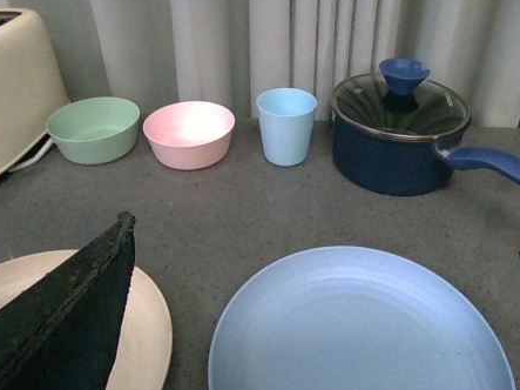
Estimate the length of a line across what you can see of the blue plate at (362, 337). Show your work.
True span: about 21.7 cm
Edge pixels: (217, 325), (488, 325)
Span in the image = 488 - 217 = 271 px
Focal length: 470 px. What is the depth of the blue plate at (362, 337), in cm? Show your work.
Distance from the camera = focal length * true span / span in the image = 470 * 21.7 / 271 = 37.6 cm
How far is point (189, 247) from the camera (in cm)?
47.4
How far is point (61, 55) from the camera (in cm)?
69.6
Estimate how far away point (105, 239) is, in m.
0.089
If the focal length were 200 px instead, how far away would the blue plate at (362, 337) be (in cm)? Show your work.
Distance from the camera = focal length * true span / span in the image = 200 * 21.7 / 271 = 16.0 cm
